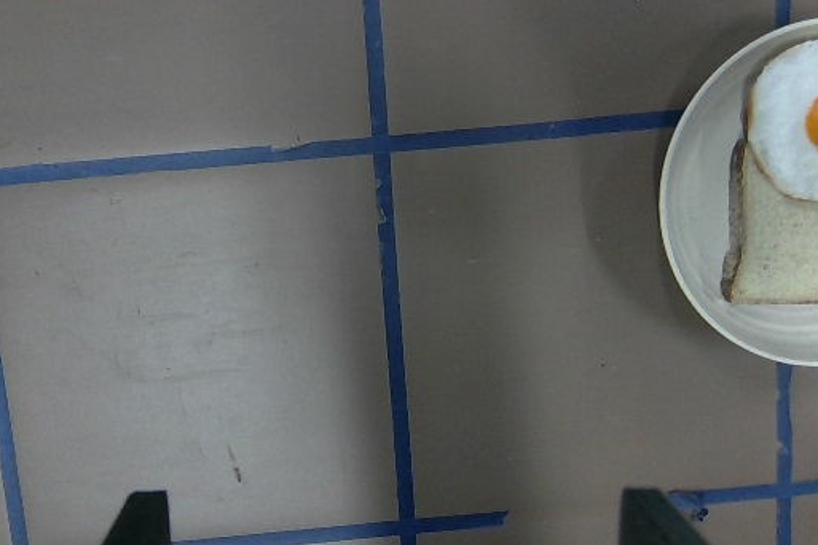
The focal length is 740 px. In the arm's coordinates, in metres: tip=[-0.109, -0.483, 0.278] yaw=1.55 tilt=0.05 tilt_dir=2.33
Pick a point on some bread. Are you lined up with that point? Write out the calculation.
Bread: pixel (782, 255)
Where the gripper would land: (339, 301)
Gap right in the picture ≈ 0.258 m
Gap up in the picture ≈ 0.022 m
Picture right, in the arm's axes = (cos(yaw), sin(yaw)) = (cos(1.55), sin(1.55)) = (0.021, 1.000)
Picture up, in the arm's axes = (-sin(yaw), cos(yaw)) = (-1.000, 0.021)
Move = gap right · picture right + gap up · picture up = 0.258 · (0.021, 1.000) + 0.022 · (-1.000, 0.021) = (-0.017, 0.258) m
Goal = tip + move = (-0.109, -0.483) + (-0.017, 0.258) = (-0.126, -0.225) m
Length of the move = √((-0.017)² + 0.258²) = 0.259 m
Lined up (within 0.02 m)? 0.259 ≥ 0.02, so no
